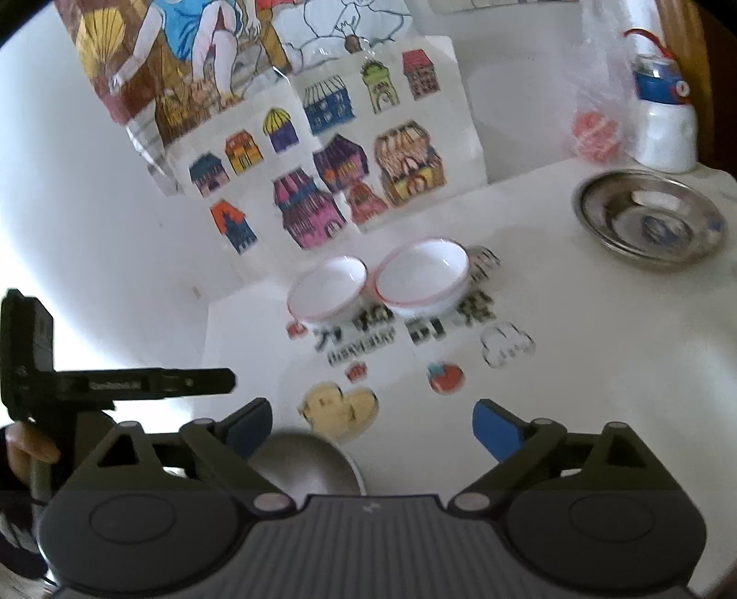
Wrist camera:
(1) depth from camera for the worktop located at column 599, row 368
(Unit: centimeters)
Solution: Relative to the camera, the worktop located at column 599, row 368 sits at a depth of 20.6 cm.
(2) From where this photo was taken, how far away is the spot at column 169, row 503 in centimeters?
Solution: The camera depth at the spot at column 169, row 503 is 4.8 cm.
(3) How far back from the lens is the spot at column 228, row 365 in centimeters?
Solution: The range from the camera to the spot at column 228, row 365 is 37.6 cm.
